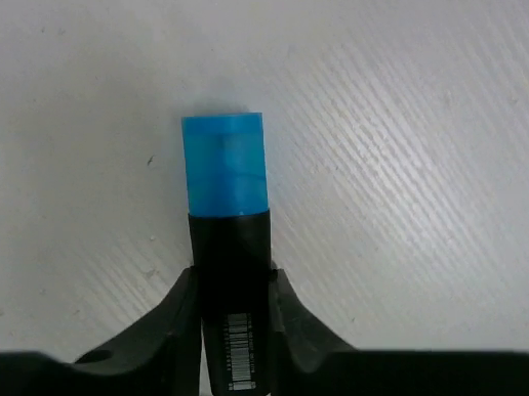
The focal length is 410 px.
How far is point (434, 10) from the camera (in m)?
0.131
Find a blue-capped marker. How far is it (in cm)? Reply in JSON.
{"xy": [225, 150], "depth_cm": 12.3}
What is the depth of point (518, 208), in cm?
14.8
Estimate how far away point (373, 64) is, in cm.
13.5
